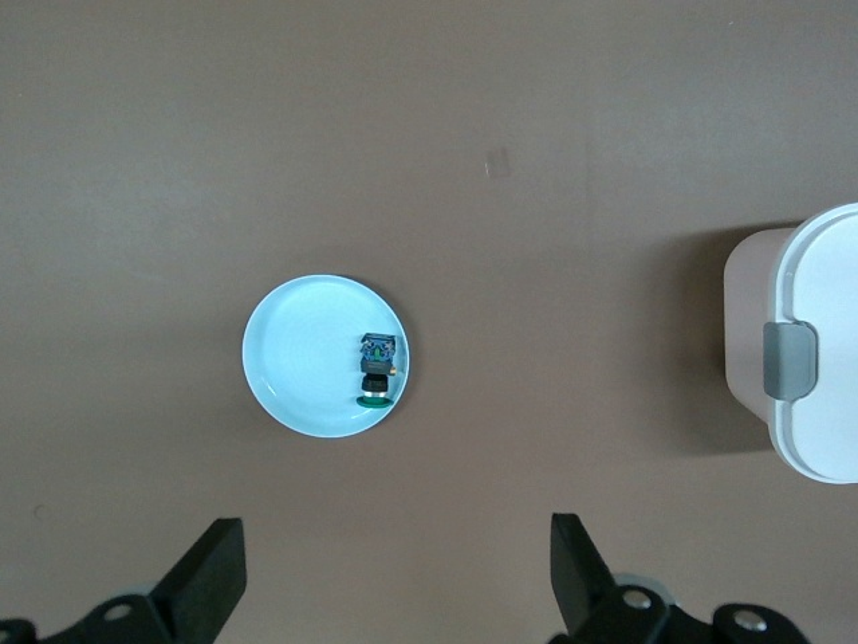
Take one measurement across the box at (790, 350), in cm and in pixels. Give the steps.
True size: about 20.1 cm
Endpoints: (790, 228), (790, 466)
Apparent size = 466 - 228 = 238 px
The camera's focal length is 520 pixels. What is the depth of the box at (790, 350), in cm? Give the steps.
Distance = focal length * true size / apparent size = 520 * 20.1 / 238 = 43.9 cm
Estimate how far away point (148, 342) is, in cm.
58.8
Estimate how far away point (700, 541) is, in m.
0.61
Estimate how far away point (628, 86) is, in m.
0.52
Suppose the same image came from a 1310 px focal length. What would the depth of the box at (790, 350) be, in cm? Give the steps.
Distance = focal length * true size / apparent size = 1310 * 20.1 / 238 = 110.6 cm
